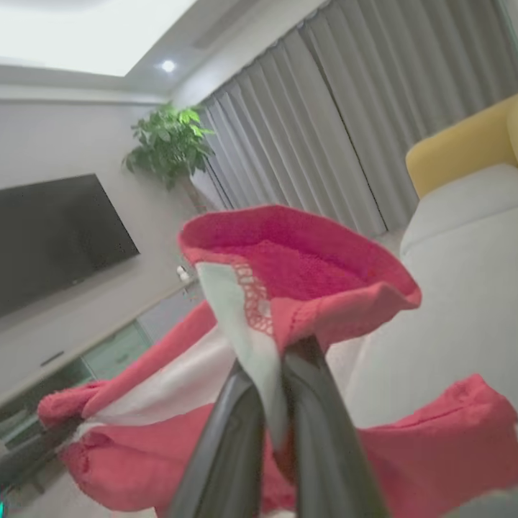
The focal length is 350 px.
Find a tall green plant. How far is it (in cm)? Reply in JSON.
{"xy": [171, 152], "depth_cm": 320.7}
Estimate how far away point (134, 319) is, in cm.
236.0
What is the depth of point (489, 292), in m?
0.73
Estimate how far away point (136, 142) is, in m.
3.30
